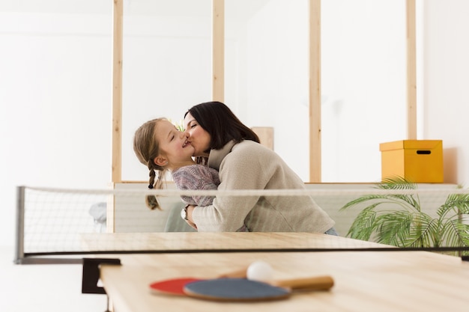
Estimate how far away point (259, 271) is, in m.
1.018
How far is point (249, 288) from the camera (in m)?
0.931
